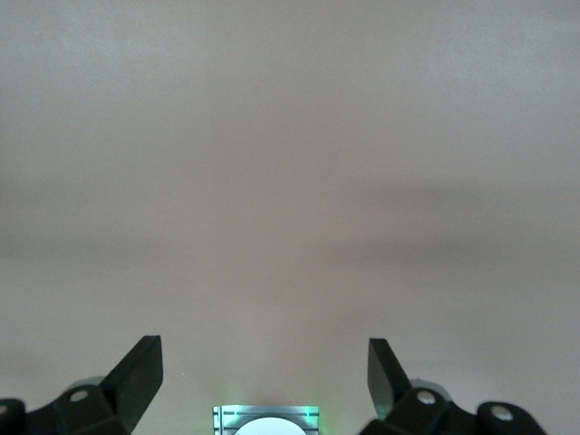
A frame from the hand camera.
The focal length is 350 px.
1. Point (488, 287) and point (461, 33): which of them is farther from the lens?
Point (488, 287).
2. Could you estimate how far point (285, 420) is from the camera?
0.636m.
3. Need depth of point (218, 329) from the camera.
0.577m.
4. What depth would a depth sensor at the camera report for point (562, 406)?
0.636m.
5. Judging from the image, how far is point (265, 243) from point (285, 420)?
0.349m.
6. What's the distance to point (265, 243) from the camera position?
0.532m.
